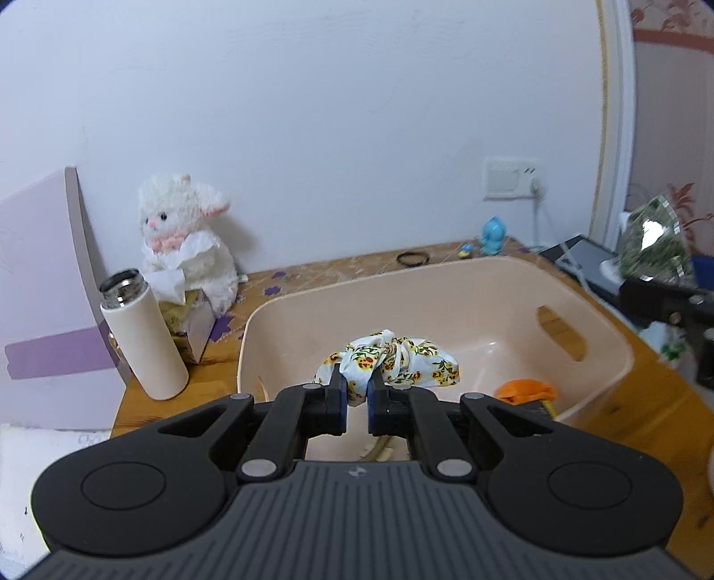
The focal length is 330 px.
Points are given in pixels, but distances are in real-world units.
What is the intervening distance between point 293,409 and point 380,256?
1.819ft

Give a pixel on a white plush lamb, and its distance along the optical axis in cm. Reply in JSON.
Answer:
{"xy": [188, 241], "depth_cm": 43.1}

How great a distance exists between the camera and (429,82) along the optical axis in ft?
1.640

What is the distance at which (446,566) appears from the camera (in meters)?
0.034

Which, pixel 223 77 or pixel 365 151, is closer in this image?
pixel 223 77

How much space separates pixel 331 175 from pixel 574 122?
593 mm

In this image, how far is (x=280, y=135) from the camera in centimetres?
49.8

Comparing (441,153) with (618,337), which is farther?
(441,153)

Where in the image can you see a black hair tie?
(413,258)

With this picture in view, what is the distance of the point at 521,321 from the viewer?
348 mm

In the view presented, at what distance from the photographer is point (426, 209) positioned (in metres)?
0.626

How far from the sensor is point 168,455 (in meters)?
0.057

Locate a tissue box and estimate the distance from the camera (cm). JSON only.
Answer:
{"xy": [192, 321], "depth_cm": 39.9}

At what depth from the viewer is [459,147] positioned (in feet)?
1.886

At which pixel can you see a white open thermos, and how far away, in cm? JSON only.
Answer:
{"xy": [143, 333], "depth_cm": 29.7}

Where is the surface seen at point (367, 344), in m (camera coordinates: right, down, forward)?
(0.004, 0.024, 0.148)

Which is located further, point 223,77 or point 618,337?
point 223,77

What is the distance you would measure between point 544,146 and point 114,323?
826 millimetres

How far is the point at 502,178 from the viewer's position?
62.3 centimetres

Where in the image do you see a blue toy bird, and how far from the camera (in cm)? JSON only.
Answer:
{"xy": [493, 236], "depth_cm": 58.9}

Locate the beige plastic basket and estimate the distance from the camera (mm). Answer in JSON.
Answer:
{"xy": [598, 330], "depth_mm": 238}

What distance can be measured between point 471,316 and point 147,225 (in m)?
0.460

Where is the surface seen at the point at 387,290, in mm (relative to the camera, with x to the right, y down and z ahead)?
(30, 1, 330)
